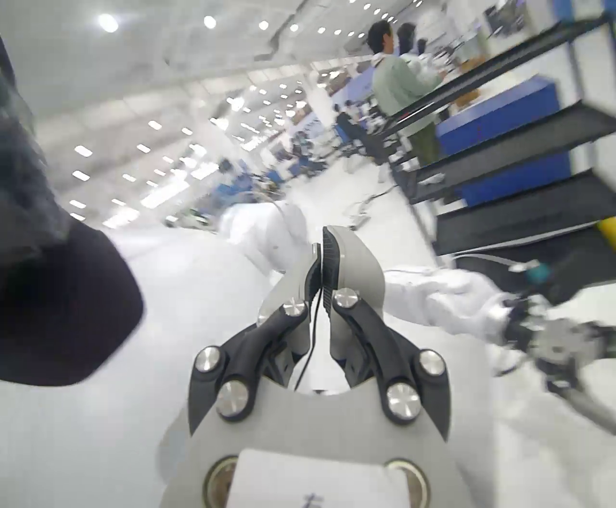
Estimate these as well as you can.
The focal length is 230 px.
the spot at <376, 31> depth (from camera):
1.8 metres
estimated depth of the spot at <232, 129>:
5.1 metres
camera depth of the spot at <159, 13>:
2.8 metres
